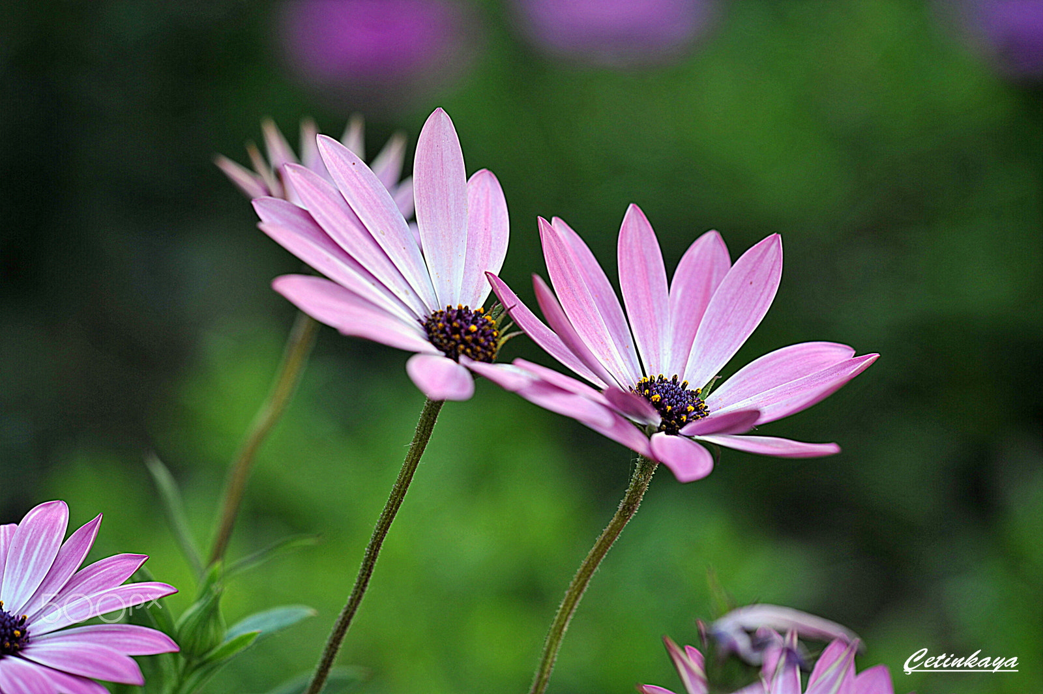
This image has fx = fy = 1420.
Distance, the green leaf @ [175, 511] to the spot at [642, 328]? In m, please. Round it. Use a full sentence. -> Going straight from the green leaf @ [175, 511] to the spot at [642, 328] covers 0.10 m.
How far are the pink petal @ [442, 204] and the osteospermum flower @ [667, 349] from each other? In m, please. Round it. Use a full sentence. -> As the crow flies, the pink petal @ [442, 204] to the osteospermum flower @ [667, 349] is 0.04 m.
How far from the camera would you say the flower stem @ [264, 424] is? In m, please. Round it. Use a full sentence. -> The flower stem @ [264, 424] sits 0.26 m from the camera.
The green leaf @ [175, 511] and the osteospermum flower @ [667, 349]: which one is nearer to the camera? Use a full sentence. -> Measured from the camera, the closer of the green leaf @ [175, 511] and the osteospermum flower @ [667, 349] is the osteospermum flower.
How far is the pink petal @ [442, 204] from where the picture was taken? In m, please. Round it. Use a full sentence. -> The photo places the pink petal @ [442, 204] at a depth of 0.20 m.
Check whether the spot at [17, 590] lies at a greater depth than the spot at [642, 328]. Yes or no? -> no
